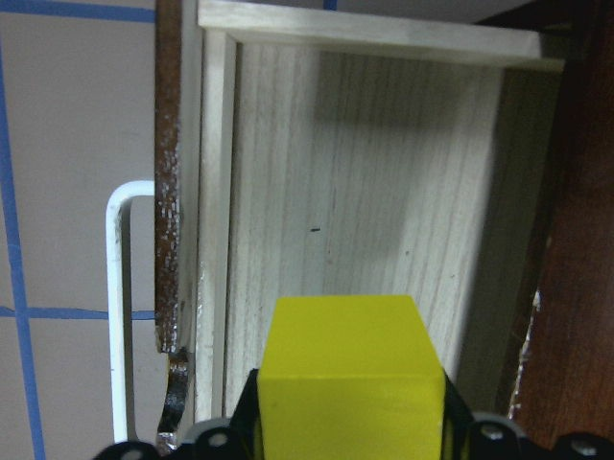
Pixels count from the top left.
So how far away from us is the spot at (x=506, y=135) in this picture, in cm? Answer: 23.2
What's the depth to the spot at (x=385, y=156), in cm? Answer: 23.1
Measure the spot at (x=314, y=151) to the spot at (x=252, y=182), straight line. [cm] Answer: 3.5
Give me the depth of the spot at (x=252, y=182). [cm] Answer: 23.0
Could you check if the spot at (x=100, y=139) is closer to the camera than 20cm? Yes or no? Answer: No.
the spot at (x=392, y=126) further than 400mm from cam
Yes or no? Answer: No.
